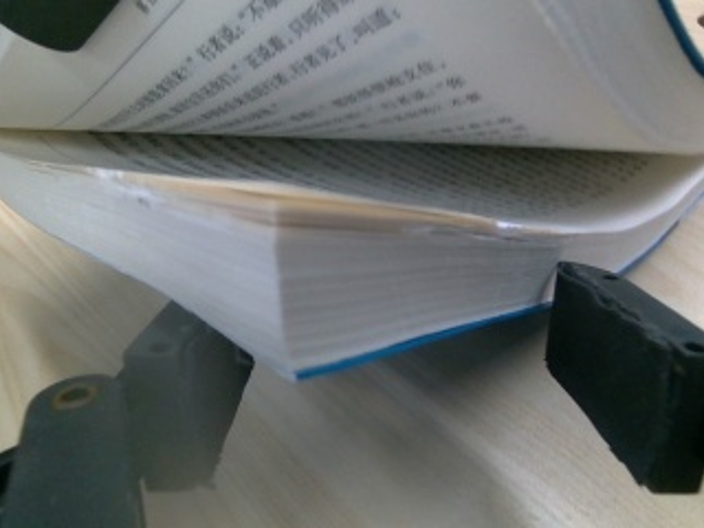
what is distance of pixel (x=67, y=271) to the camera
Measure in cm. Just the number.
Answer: 19.1
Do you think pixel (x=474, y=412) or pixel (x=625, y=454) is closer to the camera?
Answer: pixel (x=625, y=454)
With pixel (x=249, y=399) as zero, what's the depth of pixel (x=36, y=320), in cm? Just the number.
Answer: 2.6
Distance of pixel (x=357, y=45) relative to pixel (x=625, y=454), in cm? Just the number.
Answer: 7.9
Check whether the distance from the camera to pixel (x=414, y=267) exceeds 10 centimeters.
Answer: No.
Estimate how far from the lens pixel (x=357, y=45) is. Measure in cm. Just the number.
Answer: 7.6
